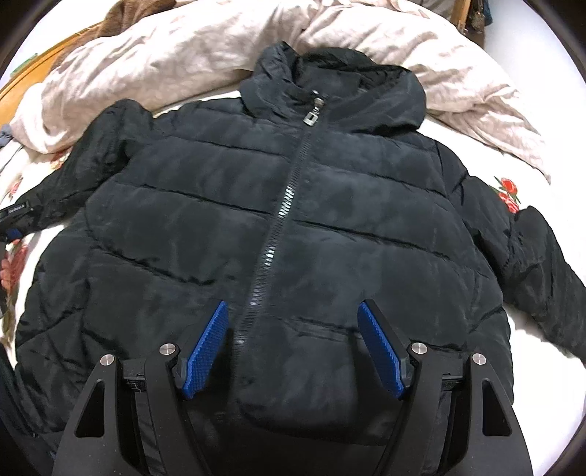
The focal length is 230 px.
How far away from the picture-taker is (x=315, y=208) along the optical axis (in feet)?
0.626

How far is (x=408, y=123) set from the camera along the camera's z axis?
0.235 m

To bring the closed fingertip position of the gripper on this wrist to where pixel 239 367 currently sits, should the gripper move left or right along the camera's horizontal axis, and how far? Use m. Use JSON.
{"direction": "left", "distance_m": 0.033}

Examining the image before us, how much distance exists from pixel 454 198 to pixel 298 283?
20.0 cm

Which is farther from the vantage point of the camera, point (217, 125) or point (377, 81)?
point (377, 81)

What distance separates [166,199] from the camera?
181 millimetres

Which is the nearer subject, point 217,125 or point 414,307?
point 414,307

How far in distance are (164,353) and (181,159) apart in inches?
7.97

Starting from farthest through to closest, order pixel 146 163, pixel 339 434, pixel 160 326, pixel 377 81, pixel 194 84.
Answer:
pixel 194 84, pixel 377 81, pixel 146 163, pixel 160 326, pixel 339 434

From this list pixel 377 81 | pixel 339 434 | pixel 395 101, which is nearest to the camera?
pixel 339 434

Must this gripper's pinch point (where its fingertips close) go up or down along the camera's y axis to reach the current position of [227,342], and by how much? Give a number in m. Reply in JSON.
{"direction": "down", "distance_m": 0.025}

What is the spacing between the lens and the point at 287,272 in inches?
6.29

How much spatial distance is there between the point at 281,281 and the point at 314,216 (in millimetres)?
63

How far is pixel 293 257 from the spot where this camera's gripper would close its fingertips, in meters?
0.047

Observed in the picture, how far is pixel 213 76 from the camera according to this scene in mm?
333

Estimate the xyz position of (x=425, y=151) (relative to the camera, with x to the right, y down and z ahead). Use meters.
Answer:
(0.168, -0.119, 0.229)

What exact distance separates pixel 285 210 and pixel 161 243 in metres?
0.108

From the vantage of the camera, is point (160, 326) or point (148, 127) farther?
point (148, 127)

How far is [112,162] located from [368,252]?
0.292 m

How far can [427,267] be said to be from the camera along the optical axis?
15.7 centimetres

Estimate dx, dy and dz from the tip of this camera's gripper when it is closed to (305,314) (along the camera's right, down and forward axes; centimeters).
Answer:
(0.8, 0.8, 1.2)

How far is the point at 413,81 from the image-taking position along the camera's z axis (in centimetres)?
23.8

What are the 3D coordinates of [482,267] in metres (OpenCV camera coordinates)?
(0.183, 0.020, 0.158)

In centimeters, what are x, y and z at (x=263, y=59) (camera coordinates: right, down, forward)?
(-4.8, -31.9, 28.6)

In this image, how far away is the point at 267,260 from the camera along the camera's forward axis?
0.166 m

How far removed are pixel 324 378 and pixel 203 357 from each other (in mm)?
75

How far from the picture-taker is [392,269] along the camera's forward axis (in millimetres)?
157
